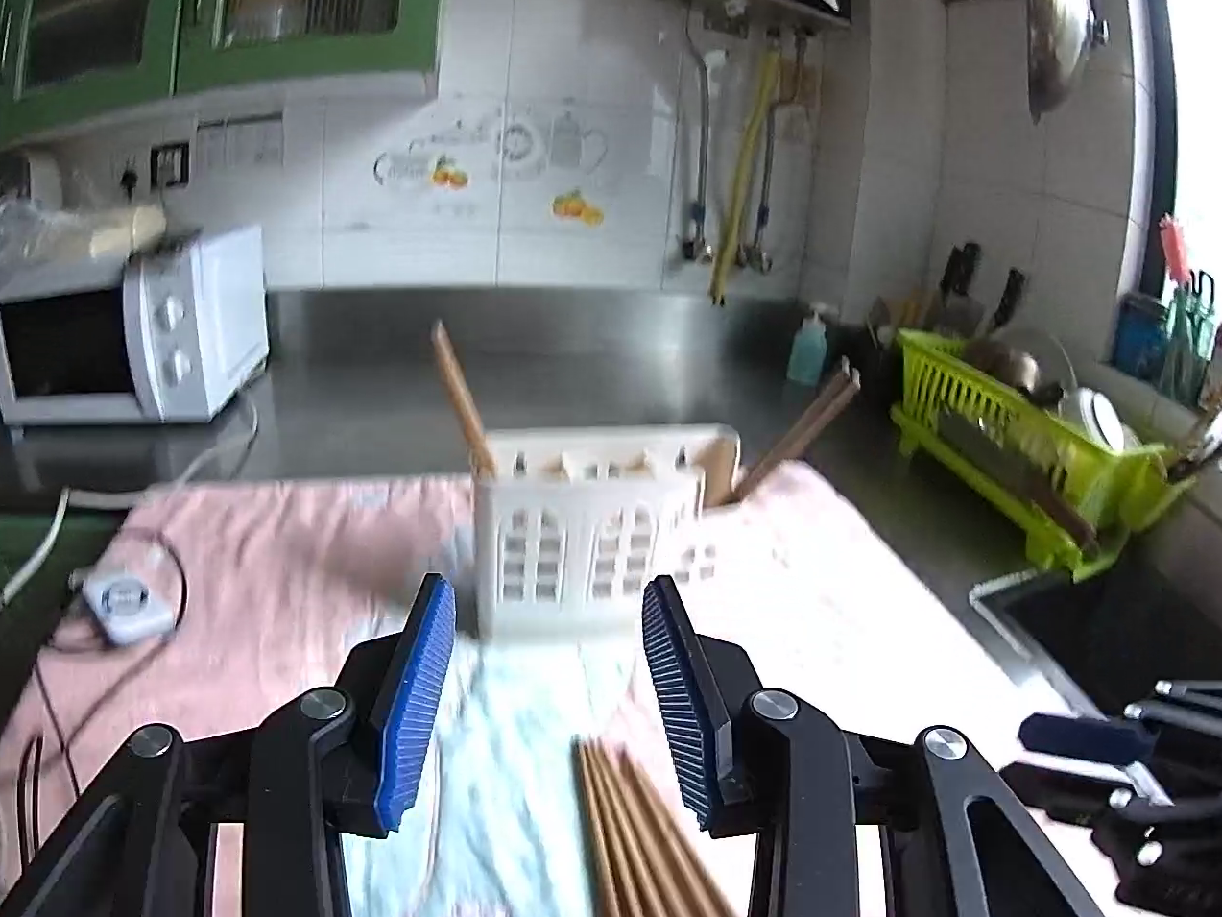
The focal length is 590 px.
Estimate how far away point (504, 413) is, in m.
0.847
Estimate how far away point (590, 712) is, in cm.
36.7
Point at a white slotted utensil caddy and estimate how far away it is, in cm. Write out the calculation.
Position in the image: (591, 531)
Endpoints: (475, 536), (694, 528)
Span in pixels = √((694 - 475)² + (536 - 528)²) = 219 px
Real span ≈ 14.9 cm
Distance = focal length · real span / span in pixels = 590 · 14.9 / 219 = 40.1 cm
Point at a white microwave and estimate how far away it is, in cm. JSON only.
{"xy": [126, 329], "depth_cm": 64.1}
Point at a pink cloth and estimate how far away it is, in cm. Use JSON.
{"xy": [275, 579], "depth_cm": 45.9}
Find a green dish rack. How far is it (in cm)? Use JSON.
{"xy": [1023, 435], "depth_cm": 56.4}
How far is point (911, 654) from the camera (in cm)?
40.7
